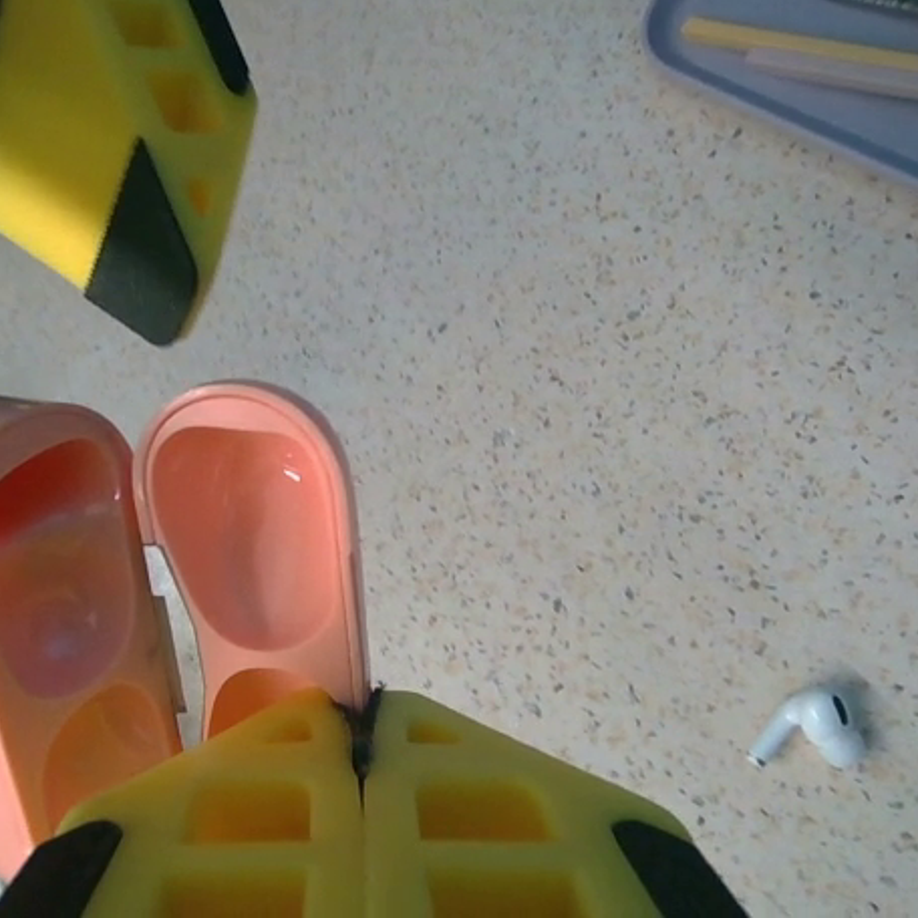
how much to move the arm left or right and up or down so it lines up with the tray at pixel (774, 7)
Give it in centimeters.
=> 16.7 right, 9.1 up
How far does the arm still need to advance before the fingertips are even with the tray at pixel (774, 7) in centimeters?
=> 29.3
